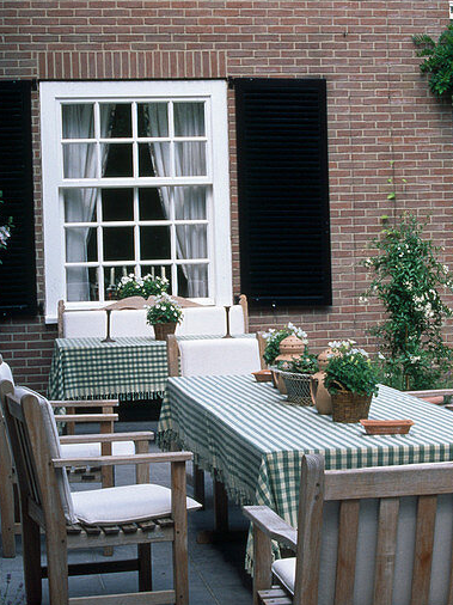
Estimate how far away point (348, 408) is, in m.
4.348
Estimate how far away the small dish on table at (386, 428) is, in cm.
403.9
